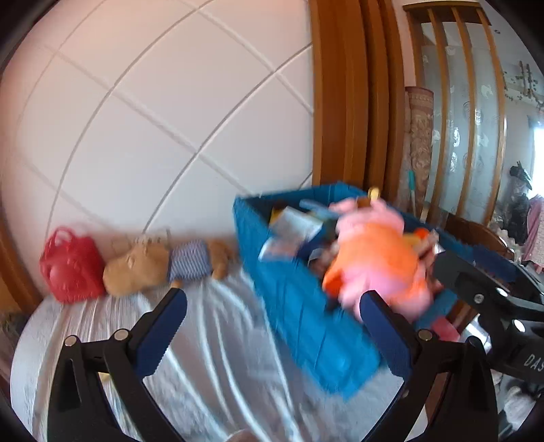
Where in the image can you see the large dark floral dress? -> This photo doesn't show any large dark floral dress.
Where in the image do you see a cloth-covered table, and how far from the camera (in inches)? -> x=221, y=356, 17.7 inches
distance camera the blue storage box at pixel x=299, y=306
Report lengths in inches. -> About 11.7 inches.
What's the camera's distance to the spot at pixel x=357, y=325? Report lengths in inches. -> About 8.1 inches.
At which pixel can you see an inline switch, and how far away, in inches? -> I can't tell, because I don't see any inline switch.
